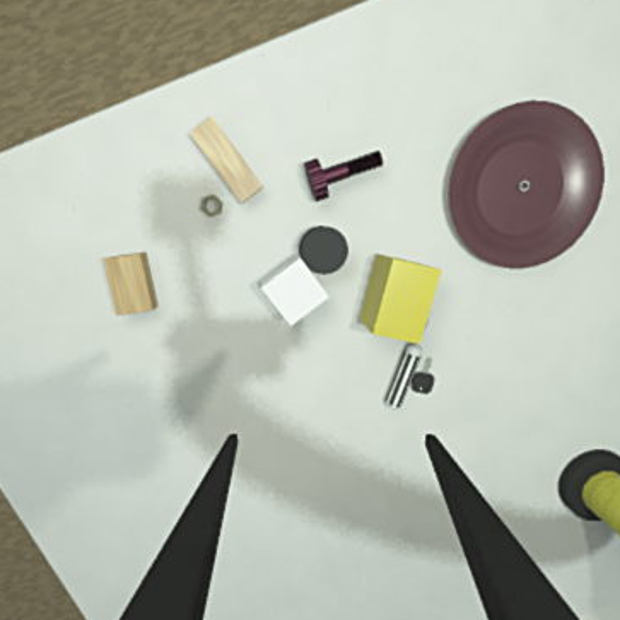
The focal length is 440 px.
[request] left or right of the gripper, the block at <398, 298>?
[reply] right
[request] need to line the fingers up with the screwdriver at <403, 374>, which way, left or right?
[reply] right
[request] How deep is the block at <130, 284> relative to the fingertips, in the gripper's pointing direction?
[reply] roughly 27.4cm
